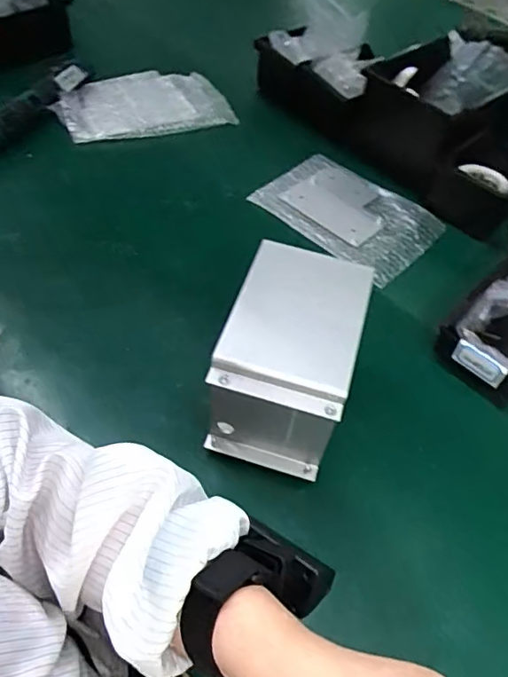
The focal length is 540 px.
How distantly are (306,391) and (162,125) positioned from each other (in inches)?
21.33

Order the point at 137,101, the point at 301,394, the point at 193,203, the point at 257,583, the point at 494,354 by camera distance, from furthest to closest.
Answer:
the point at 137,101 > the point at 193,203 > the point at 494,354 > the point at 301,394 > the point at 257,583

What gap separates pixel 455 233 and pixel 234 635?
2.040ft

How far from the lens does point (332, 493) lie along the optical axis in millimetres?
472

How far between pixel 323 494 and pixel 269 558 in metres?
0.169

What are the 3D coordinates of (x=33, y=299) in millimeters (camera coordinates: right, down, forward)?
(-236, -41, 576)

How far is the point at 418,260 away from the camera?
0.691 m

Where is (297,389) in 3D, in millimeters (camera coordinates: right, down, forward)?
(32, 39, 403)

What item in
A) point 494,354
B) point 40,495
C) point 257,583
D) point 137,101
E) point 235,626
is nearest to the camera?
point 235,626

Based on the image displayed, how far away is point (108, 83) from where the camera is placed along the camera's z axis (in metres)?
0.802

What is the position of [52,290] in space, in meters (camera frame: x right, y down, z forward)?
(-0.217, -0.051, 0.582)

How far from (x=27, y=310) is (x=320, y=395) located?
340mm

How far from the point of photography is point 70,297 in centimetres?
58.4

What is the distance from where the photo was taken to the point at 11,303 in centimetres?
57.4

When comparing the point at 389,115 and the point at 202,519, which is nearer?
the point at 202,519

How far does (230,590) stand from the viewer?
0.277m

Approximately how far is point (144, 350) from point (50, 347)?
0.307 ft

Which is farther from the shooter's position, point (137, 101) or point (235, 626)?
point (137, 101)

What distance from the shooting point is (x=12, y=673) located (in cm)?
25.8

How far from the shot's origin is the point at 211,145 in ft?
2.614

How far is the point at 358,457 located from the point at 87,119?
23.09 inches

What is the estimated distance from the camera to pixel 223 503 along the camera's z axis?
32.4 centimetres
